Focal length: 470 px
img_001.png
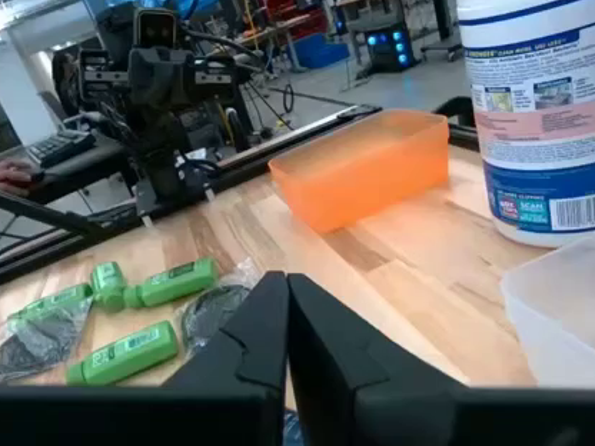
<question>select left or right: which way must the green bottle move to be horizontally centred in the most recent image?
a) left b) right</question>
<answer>b)</answer>
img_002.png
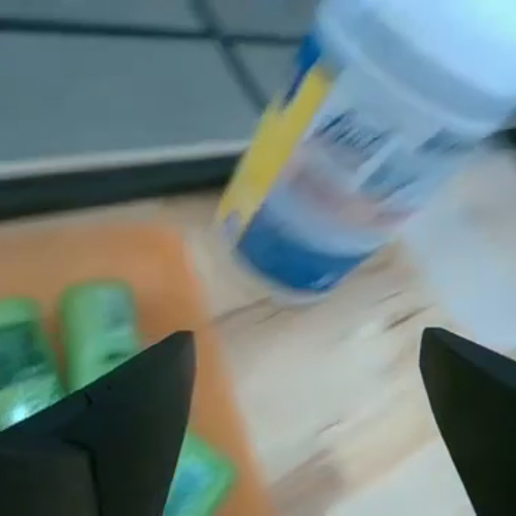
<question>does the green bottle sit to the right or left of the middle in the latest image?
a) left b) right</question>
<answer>a)</answer>
